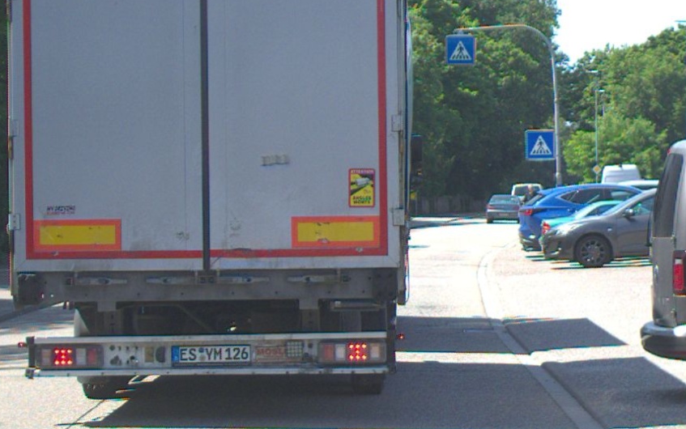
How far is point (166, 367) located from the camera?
17.7m

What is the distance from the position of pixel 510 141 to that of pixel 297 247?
5988 cm

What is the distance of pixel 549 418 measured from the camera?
59.8 feet

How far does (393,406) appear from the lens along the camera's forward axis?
19259 mm

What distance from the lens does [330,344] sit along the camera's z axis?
1767 cm

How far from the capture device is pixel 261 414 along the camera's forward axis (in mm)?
18310

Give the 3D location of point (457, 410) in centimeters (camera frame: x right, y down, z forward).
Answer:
(78, 133, 1888)

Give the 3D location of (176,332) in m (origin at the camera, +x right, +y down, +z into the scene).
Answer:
(-1.20, 0.84, 19.95)

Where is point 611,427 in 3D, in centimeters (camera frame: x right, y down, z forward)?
(172, 135, 1770)

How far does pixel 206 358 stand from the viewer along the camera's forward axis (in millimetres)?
17834

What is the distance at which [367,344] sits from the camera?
17.7 meters

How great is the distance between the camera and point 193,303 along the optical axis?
1928 cm

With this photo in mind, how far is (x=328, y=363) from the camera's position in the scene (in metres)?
17.7
